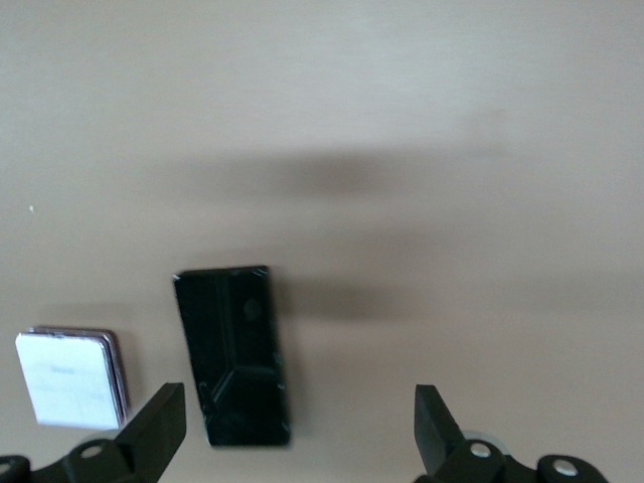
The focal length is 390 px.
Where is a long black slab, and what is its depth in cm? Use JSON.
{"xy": [232, 352], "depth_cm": 30.0}
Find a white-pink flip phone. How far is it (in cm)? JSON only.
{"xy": [68, 377], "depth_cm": 32.2}
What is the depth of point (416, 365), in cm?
30.3
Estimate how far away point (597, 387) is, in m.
0.298
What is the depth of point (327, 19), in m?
0.229
